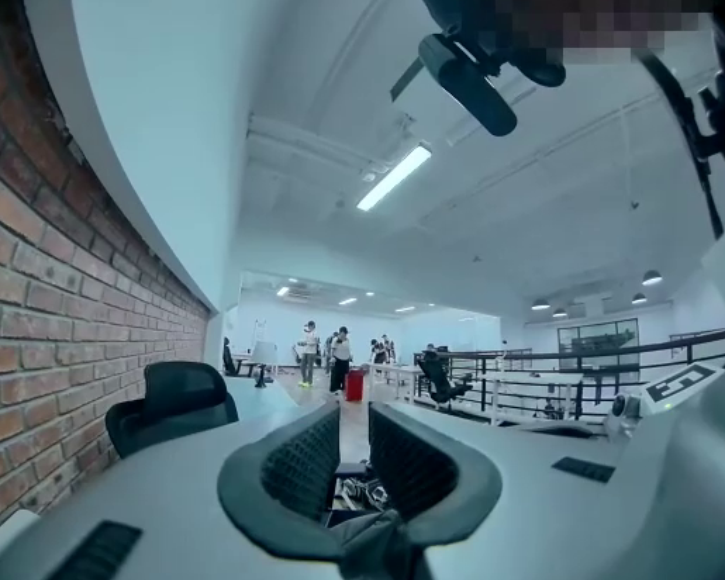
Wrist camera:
Question: Depth reading at the spot at x=455, y=327?
Answer: 4.50 metres

Question: Depth reading at the office chair at pixel x=176, y=400?
Answer: 0.47 metres

Question: Depth reading at the spot at x=408, y=186?
Answer: 2.79 metres

Question: Depth reading at the spot at x=161, y=401?
Answer: 0.41 metres

Question: Depth reading at the spot at x=513, y=338?
Answer: 4.62 metres

Question: Depth reading at the spot at x=321, y=172?
Answer: 2.29 metres

Question: Please tell me the depth of the spot at x=530, y=193 as seen from the camera.
Answer: 2.58 metres

